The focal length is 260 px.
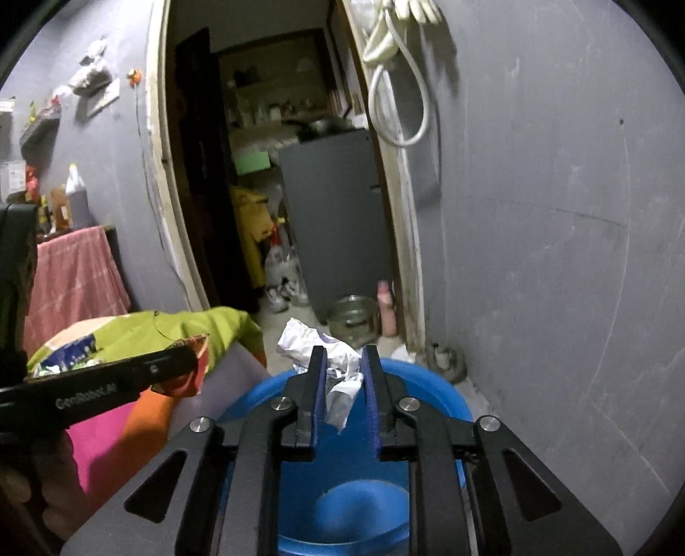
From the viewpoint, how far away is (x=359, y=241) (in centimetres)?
114.6

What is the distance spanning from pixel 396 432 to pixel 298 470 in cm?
37.4

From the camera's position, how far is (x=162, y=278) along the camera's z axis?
71.9 cm

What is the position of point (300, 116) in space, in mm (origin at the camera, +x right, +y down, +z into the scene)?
(-293, -1273, 1687)

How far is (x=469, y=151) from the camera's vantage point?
512 mm

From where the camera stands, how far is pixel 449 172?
0.634 meters

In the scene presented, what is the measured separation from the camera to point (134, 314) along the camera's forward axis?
402 mm

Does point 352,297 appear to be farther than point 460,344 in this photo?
Yes

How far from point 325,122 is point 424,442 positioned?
4.494 ft

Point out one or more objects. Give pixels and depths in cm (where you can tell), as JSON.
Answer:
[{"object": "doorway", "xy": [274, 171]}, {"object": "steel pot", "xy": [353, 319], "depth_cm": 103.7}, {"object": "wrapper", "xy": [200, 370], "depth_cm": 15.4}, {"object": "crumpled white paper", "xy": [338, 381], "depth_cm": 12.0}, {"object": "grey cabinet", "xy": [338, 223], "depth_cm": 110.6}]

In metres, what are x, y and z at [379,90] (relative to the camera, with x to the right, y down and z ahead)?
(0.120, -0.575, 0.617)

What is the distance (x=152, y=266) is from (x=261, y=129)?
148.3 cm

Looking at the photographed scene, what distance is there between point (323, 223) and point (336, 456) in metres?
0.911

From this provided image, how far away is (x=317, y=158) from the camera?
1.003m

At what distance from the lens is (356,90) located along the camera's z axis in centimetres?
130.9

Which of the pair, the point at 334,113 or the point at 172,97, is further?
the point at 334,113

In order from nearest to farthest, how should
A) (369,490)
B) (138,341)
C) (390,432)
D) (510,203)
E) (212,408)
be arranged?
(390,432) < (212,408) < (138,341) < (369,490) < (510,203)

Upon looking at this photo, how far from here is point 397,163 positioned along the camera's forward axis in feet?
2.302
